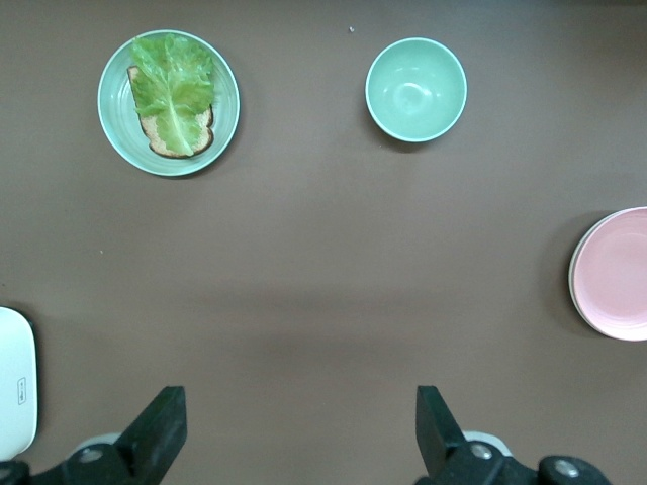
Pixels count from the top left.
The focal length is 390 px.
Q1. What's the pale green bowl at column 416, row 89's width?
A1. 13.6 centimeters.

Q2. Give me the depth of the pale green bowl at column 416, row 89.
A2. 55.3 centimeters.

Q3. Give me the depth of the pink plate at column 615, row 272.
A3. 58.0 centimeters.

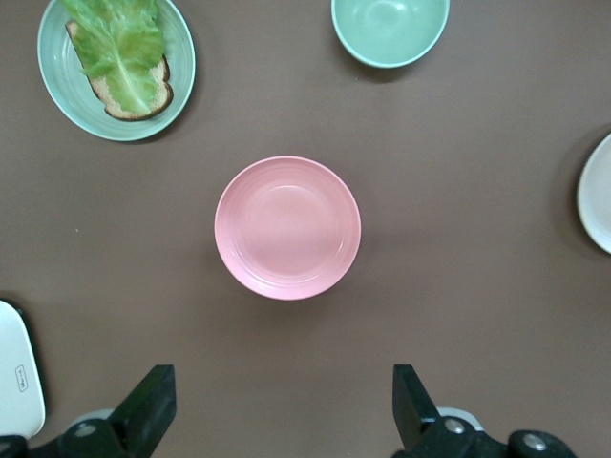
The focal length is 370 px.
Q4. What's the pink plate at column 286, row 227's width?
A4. 19.8 centimeters.

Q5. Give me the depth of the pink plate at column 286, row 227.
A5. 52.0 centimeters.

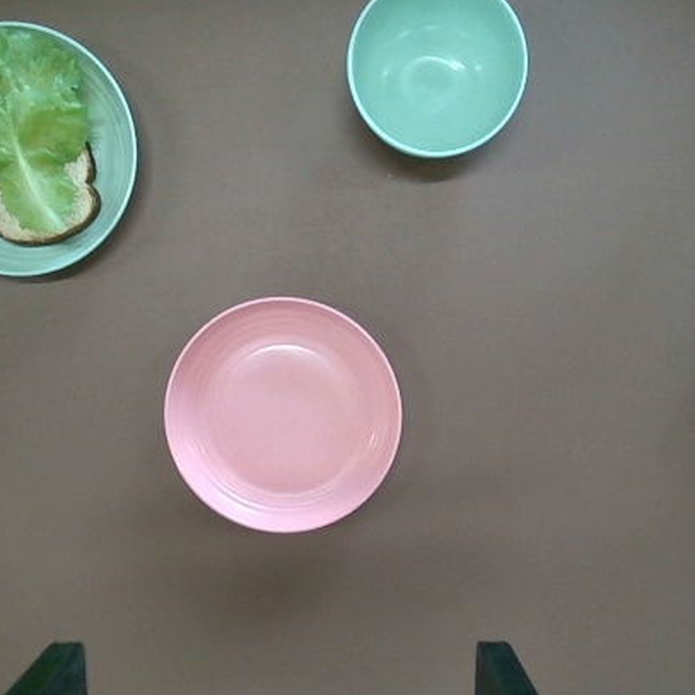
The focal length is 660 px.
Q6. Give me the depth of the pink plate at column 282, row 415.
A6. 57.2 centimeters.

